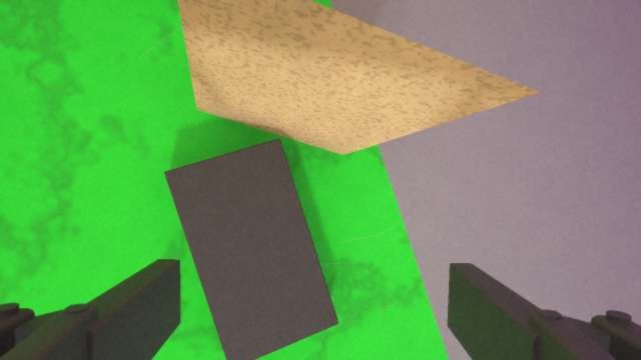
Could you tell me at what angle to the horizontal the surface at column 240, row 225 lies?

0°

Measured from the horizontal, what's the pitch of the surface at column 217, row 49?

90°

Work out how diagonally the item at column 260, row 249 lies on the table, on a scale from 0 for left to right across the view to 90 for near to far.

72°

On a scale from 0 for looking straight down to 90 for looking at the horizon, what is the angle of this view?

15°

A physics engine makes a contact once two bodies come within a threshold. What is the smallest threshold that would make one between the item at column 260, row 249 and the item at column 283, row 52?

0.7 centimeters

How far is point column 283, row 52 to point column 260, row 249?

14.0 centimeters

